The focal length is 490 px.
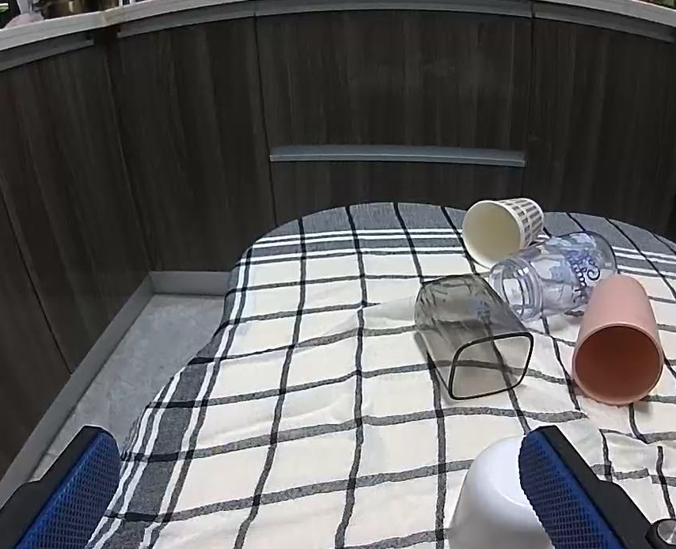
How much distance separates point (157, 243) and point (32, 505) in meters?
1.311

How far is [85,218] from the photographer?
1.005 m

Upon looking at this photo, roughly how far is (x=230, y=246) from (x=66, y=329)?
0.485m

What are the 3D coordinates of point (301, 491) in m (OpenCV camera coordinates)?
(-0.023, 0.138, 0.287)

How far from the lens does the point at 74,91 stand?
911 millimetres

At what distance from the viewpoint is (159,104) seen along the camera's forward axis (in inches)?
42.39

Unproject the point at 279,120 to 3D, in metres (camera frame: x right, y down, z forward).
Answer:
(-0.132, -0.355, 1.075)

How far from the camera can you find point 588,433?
302 millimetres

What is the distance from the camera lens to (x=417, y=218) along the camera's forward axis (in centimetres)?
63.4

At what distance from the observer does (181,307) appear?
4.407ft

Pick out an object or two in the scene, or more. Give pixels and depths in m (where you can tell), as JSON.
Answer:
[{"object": "patterned paper cup", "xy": [502, 228], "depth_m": 0.497}, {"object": "checked cloth", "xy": [324, 467], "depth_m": 0.303}, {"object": "pink cup", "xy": [617, 341], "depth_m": 0.363}, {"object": "white cup", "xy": [498, 521], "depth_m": 0.201}, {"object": "clear printed glass", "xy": [553, 274]}, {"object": "smoky square cup", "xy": [472, 337]}]

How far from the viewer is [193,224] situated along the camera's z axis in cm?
124.5

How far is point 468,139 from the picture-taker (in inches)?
41.18

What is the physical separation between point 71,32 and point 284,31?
0.470 meters

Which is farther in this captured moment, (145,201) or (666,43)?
(145,201)

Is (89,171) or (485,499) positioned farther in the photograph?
(89,171)

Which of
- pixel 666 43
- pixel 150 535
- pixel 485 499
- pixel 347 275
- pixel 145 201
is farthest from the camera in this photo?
pixel 145 201

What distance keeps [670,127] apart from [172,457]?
1.206m
